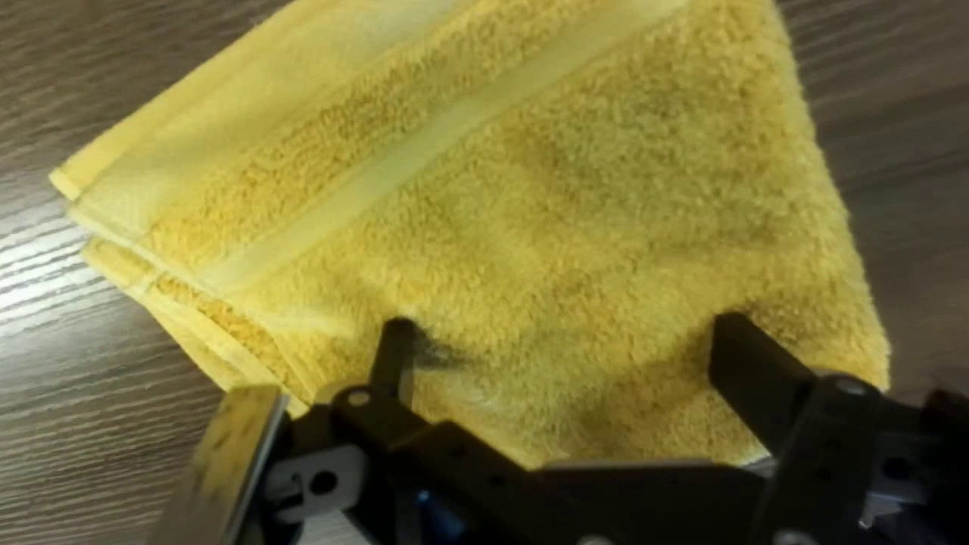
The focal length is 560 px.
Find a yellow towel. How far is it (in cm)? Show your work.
Location: (523, 196)
Opposite edges: (90, 232), (850, 232)
Apparent size = 850 − 90 = 760 px
Real size ≈ 20.3 cm
Distance from the camera = focal length × real size / apparent size = 560 × 20.3 / 760 = 15.0 cm
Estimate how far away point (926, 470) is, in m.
0.11
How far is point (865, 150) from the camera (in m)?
0.15
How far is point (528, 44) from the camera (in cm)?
13.2
